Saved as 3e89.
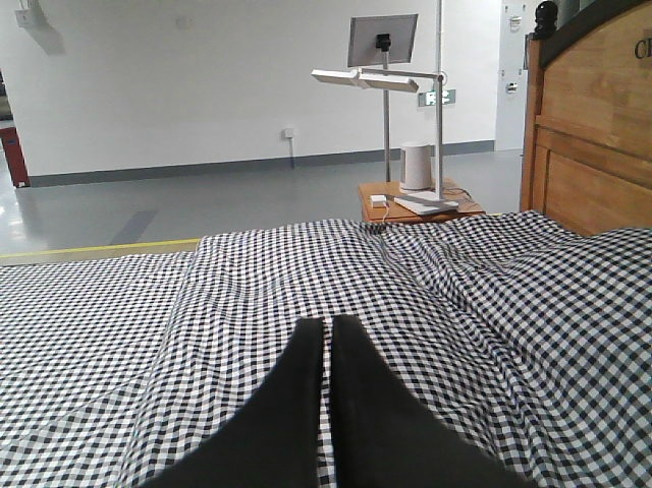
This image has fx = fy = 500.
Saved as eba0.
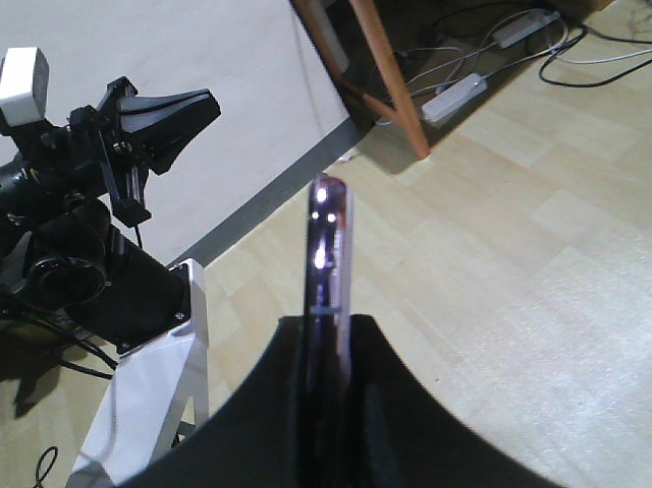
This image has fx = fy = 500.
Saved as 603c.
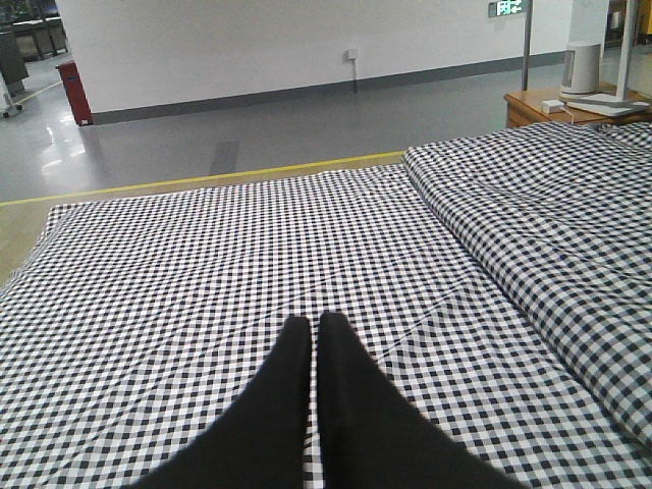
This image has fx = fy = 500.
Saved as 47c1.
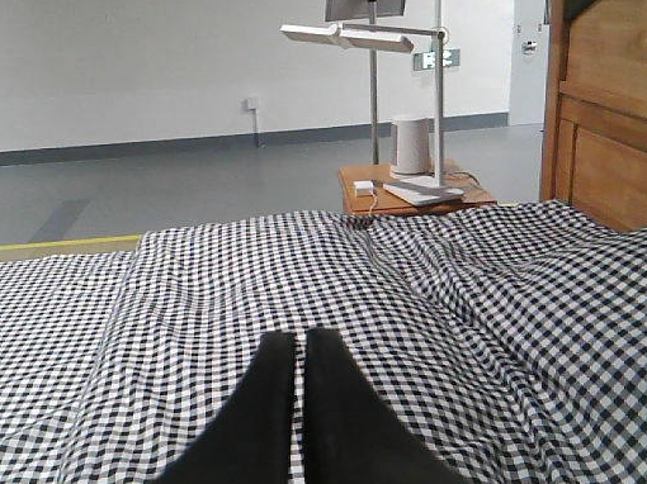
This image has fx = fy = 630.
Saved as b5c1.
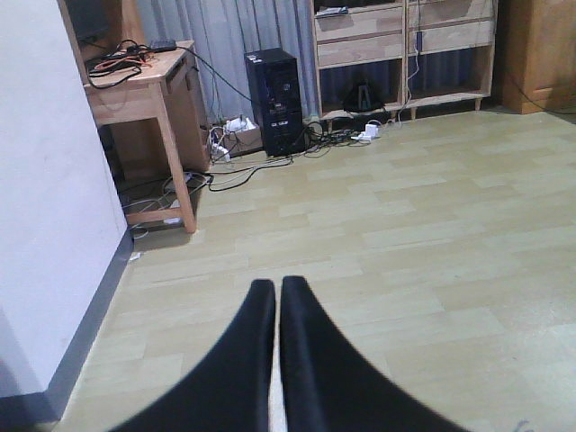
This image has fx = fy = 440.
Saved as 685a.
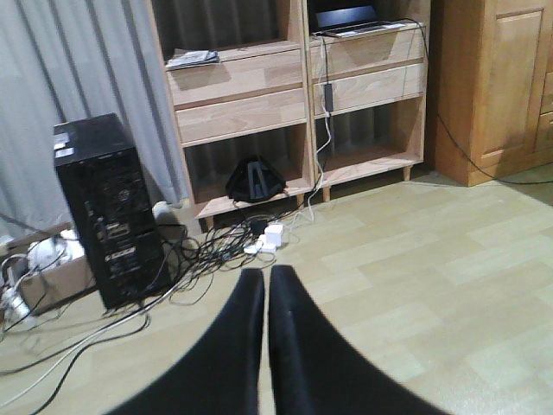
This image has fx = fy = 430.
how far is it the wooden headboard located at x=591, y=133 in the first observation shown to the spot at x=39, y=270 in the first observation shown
Roughly 1.55 meters.

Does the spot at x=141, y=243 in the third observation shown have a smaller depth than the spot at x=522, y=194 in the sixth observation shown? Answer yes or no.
Yes.

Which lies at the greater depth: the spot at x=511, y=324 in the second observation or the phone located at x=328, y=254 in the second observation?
The spot at x=511, y=324 in the second observation.

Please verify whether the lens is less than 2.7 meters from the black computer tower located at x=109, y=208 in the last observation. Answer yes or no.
Yes.

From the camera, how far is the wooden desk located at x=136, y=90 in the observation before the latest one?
Roughly 1.79 meters.

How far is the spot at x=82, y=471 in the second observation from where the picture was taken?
Roughly 0.46 meters.

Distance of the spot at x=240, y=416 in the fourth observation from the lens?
Roughly 0.08 meters.

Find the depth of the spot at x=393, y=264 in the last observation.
Roughly 1.62 meters.

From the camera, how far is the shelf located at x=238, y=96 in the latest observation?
Roughly 1.75 meters.

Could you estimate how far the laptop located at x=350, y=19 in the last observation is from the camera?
Roughly 1.94 meters.

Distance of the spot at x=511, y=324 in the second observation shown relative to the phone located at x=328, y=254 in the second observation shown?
Roughly 1.16 meters.

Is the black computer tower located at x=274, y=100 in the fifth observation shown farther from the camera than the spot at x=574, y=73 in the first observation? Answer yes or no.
Yes.

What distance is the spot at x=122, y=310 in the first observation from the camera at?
Roughly 1.19 meters.

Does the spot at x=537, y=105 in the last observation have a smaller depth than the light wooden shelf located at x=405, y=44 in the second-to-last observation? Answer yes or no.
Yes.

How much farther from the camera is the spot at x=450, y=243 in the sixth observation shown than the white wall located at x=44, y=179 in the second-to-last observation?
0.37 meters.

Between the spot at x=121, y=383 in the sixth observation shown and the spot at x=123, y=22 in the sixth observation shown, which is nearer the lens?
The spot at x=121, y=383 in the sixth observation shown.

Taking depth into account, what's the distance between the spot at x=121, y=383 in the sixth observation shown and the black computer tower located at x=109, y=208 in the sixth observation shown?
Roughly 0.54 meters.

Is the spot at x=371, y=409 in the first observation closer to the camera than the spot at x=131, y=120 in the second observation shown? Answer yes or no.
Yes.

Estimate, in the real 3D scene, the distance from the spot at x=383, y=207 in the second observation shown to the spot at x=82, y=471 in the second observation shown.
Roughly 1.18 meters.

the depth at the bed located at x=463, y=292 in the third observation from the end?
Roughly 1.05 meters.

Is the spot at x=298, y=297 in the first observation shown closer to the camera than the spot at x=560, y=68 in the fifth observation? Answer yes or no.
Yes.

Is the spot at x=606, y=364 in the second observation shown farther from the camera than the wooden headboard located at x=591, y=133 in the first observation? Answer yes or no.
No.

